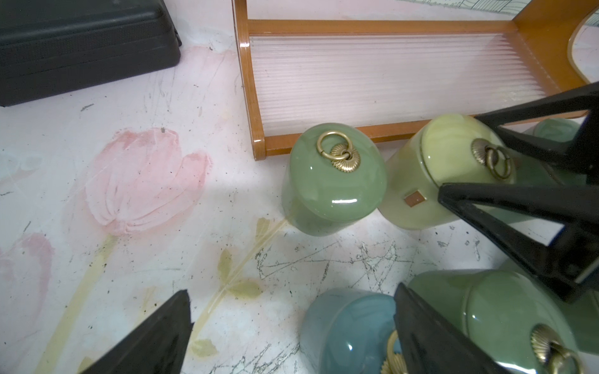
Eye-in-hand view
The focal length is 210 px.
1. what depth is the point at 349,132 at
about 16.1 cm
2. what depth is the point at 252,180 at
about 22.2 cm
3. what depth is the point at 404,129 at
about 25.1 cm
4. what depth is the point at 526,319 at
about 13.2 cm
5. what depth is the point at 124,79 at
about 23.7 cm
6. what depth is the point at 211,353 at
about 16.9 cm
